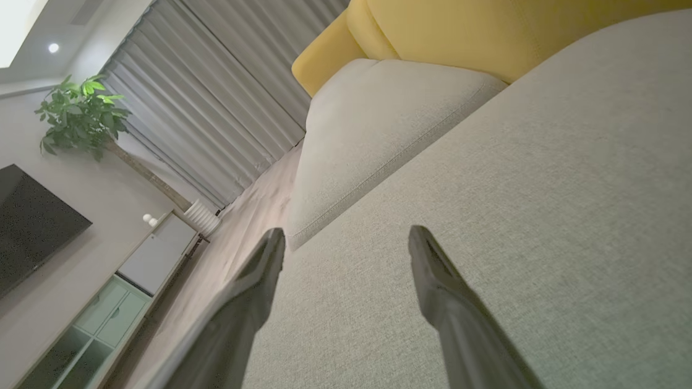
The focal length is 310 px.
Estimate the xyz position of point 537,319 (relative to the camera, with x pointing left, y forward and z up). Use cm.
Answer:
(-10.7, 16.5, -7.0)

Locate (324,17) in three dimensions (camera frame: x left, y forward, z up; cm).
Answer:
(22.1, 324.7, 183.6)

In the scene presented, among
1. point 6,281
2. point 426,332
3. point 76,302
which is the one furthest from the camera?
point 76,302

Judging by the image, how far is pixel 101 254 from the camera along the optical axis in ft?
7.903

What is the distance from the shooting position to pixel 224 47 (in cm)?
329.5

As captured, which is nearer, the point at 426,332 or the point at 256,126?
the point at 426,332

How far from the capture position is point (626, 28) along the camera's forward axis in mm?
337

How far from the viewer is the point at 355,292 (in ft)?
0.911

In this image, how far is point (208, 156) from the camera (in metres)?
3.768

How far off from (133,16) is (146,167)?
5.046 ft

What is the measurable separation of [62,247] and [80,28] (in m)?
2.287

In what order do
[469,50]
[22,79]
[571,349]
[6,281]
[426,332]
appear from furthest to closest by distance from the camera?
[22,79] → [6,281] → [469,50] → [426,332] → [571,349]

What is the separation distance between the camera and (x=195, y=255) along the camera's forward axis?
3.061 m

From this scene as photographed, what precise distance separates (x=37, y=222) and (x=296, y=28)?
2.845 metres

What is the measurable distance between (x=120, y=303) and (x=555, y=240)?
2.525m

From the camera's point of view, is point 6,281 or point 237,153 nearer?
point 6,281

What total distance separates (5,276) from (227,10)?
2.926 m

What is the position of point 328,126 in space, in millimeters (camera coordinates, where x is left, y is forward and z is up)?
(62, 1055, 231)

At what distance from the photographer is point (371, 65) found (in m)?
1.562

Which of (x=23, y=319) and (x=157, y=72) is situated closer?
(x=23, y=319)

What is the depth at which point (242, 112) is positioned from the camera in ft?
11.767

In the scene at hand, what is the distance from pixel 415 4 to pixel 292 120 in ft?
9.831

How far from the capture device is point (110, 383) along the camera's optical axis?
1.933 metres
